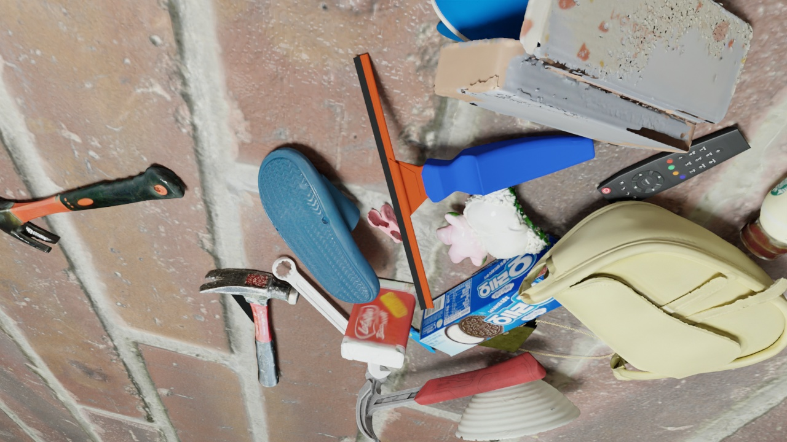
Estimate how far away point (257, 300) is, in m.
0.88
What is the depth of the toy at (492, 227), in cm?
59.1
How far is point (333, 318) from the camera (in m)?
0.80
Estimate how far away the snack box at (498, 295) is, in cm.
67.3
